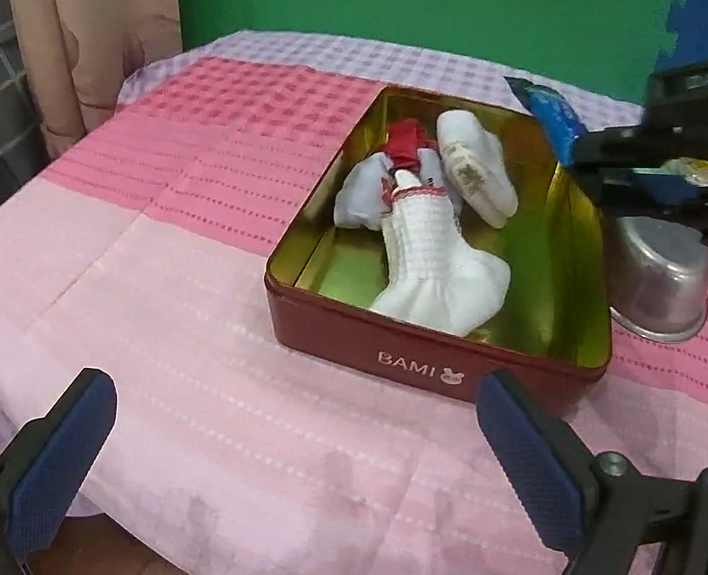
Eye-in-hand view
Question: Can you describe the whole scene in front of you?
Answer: A dark red tin with a gold-coloured inside sits on a table covered by a pink and white patterned cloth, with white socks and other cloth items inside it. A silver metal container stands to its right, and another gripper at the right holds something blue. Behind the table there is a green surface and a beige curtain-like cloth.

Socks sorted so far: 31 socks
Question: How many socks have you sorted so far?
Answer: 31 socks

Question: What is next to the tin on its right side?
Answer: A shiny silver metal container is next to the tin on its right side.

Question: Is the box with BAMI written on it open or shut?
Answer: Open, with no lid on

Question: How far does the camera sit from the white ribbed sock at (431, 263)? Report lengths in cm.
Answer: 22.1 cm.

